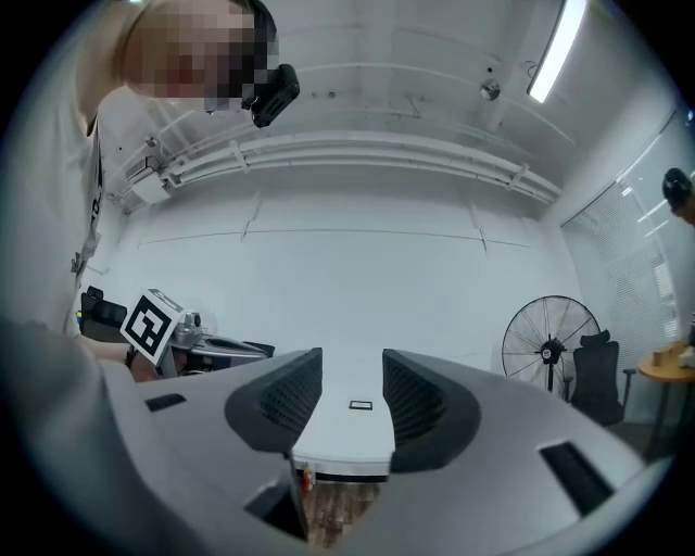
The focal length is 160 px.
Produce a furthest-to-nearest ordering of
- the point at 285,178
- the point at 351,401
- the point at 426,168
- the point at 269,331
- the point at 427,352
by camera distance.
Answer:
the point at 285,178 → the point at 426,168 → the point at 269,331 → the point at 427,352 → the point at 351,401

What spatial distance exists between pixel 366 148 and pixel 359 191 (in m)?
0.482

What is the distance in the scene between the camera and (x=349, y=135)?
1.152m

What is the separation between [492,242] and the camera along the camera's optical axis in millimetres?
1405

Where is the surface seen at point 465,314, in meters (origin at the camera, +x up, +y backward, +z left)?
(-0.340, -1.195, -0.978)

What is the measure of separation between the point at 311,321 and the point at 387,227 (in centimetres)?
108.4

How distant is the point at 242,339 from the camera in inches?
47.55

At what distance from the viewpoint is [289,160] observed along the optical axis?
4.635 ft

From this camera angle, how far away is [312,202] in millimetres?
1654

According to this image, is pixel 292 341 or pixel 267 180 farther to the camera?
pixel 267 180

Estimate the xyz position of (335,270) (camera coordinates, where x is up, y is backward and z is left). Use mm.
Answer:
(27, -1375, 121)

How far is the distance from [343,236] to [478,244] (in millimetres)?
1365

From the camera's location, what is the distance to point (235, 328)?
124.0 centimetres

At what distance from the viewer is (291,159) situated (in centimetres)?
141.2

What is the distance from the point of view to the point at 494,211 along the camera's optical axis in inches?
61.41

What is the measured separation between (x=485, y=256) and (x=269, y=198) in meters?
2.442

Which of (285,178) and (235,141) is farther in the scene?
(285,178)
